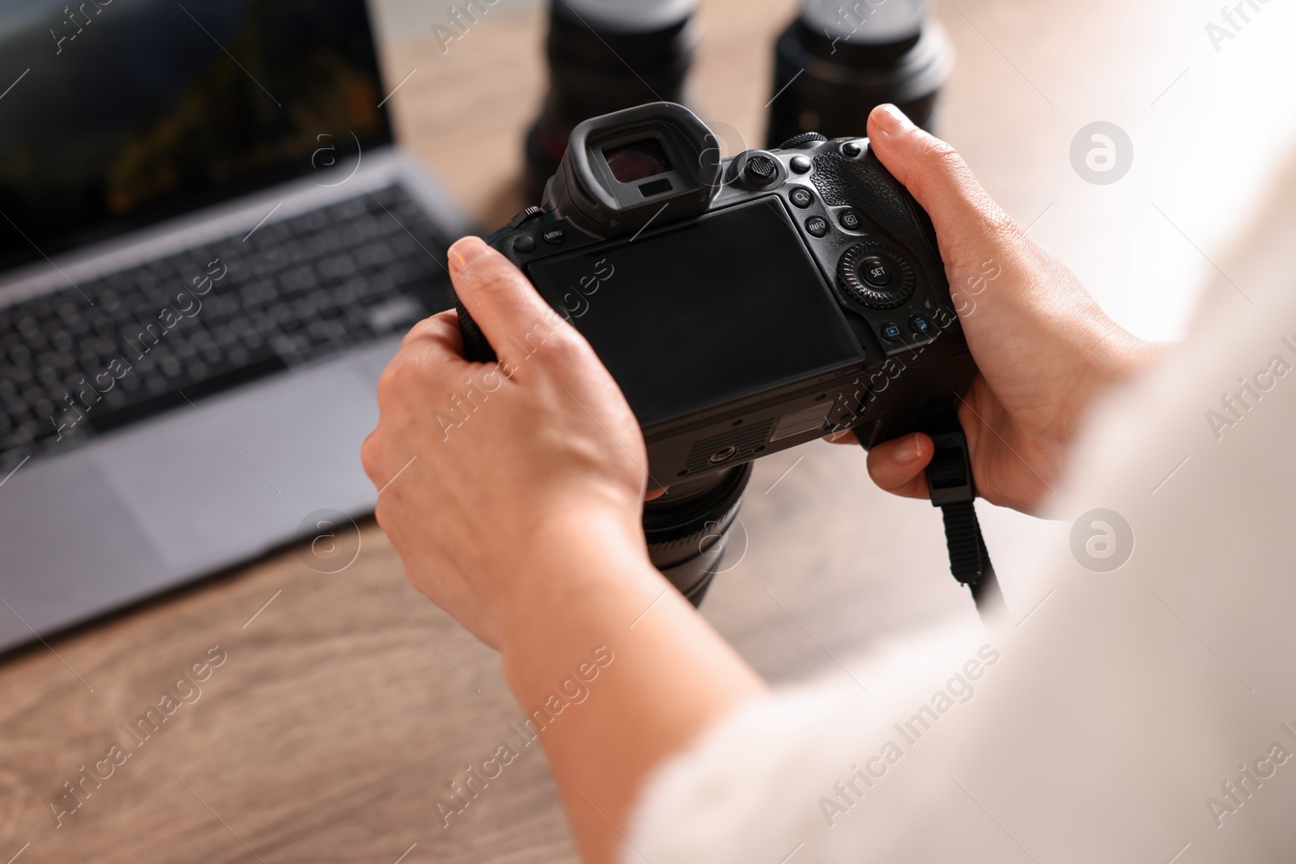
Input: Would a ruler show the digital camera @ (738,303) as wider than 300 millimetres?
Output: No
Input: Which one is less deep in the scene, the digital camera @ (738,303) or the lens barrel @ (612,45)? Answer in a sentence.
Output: Between the lens barrel @ (612,45) and the digital camera @ (738,303), the nearer to the camera turns out to be the digital camera.
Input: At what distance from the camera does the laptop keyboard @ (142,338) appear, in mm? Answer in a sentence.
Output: The laptop keyboard @ (142,338) sits 781 millimetres from the camera.
